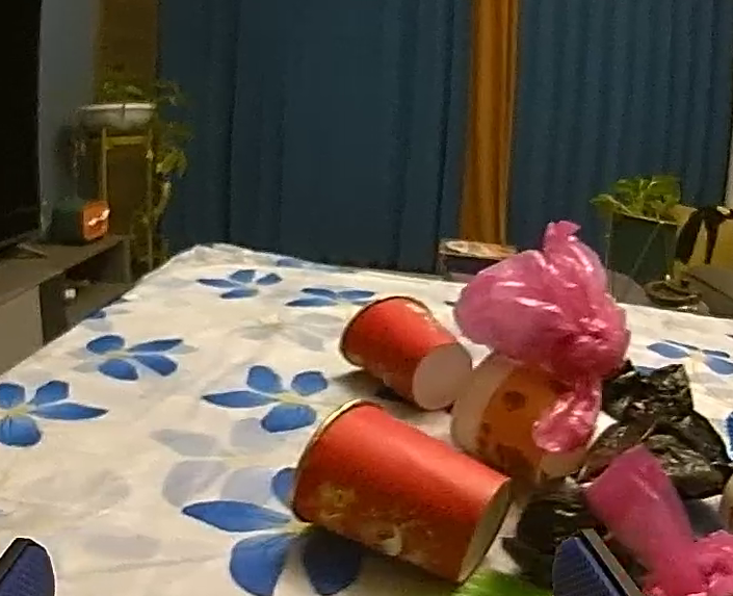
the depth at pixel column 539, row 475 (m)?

0.331 m from the camera.

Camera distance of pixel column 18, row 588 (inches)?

3.2 in from the camera.

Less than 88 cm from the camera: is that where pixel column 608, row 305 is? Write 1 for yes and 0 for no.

1

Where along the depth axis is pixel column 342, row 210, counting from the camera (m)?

Estimated at 3.493 m.

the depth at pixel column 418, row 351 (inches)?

16.9 in, roughly.

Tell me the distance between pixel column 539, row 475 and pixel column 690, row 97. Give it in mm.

About 3577 mm apart.

